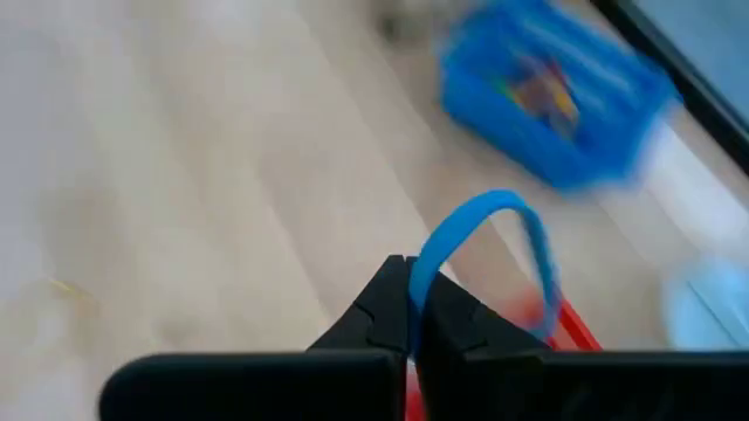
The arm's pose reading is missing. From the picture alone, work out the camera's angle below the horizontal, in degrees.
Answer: 68°
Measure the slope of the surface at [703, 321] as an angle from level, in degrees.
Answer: 8°
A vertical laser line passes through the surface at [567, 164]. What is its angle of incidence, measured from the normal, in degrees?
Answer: 79°
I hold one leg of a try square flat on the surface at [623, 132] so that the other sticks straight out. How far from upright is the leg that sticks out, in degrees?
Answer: 82°
